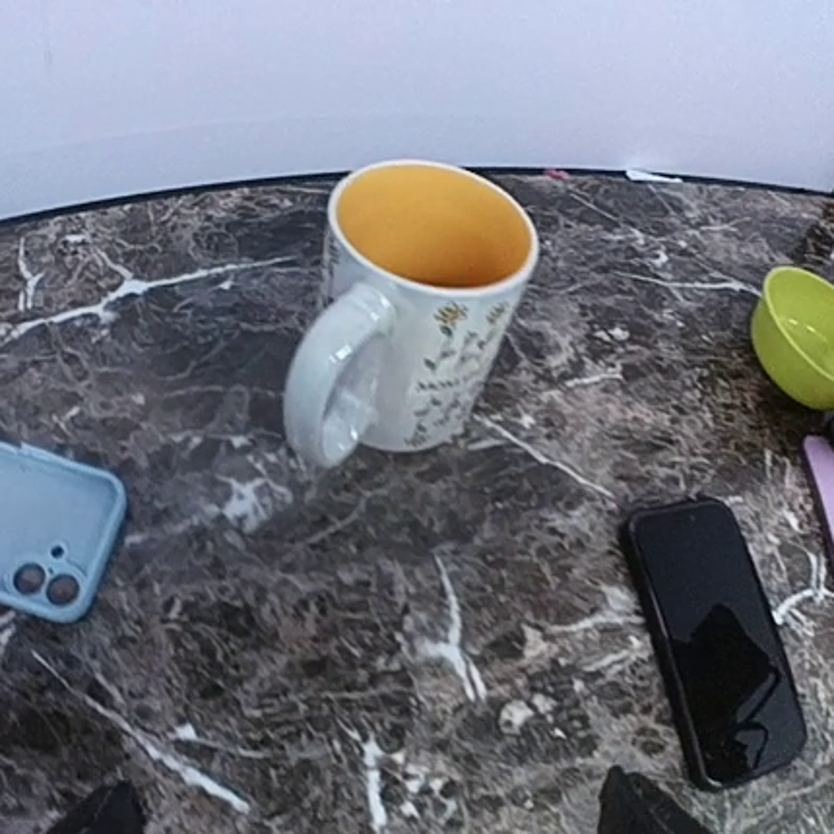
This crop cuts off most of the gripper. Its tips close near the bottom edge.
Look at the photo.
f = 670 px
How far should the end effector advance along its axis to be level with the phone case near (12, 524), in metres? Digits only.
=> 0.191
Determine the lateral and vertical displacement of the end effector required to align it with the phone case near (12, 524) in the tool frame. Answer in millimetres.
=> 169 left, 56 down
